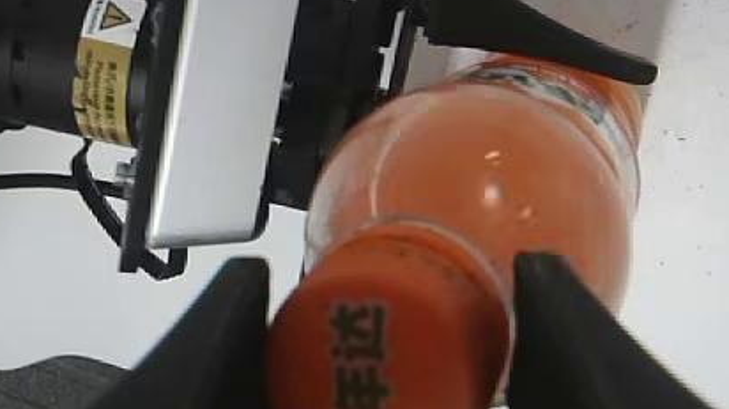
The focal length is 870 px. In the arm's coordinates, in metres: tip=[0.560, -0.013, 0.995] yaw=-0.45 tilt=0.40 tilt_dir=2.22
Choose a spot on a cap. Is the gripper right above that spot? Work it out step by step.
Cap: at (386, 385)
Going straight down, the gripper lands at: (395, 320)
Offset right in the picture ≈ 0.005 m
Offset up in the picture ≈ 0.001 m
Picture right, in the arm's axes = (cos(yaw), sin(yaw)) = (cos(-0.45), sin(-0.45)) = (0.900, -0.435)
Picture up, in the arm's axes = (-sin(yaw), cos(yaw)) = (0.435, 0.900)
Move = offset right × picture right + offset up × picture up = 0.005 × (0.900, -0.435) + 0.001 × (0.435, 0.900) = (0.005, -0.001) m
Goal = tip + move = (0.560, -0.013) + (0.005, -0.001) = (0.565, -0.014) m
Length of the move = √(0.005² + (-0.001)²) = 0.005 m
Lined up (within 0.02 m)? 0.005 < 0.02, so yes
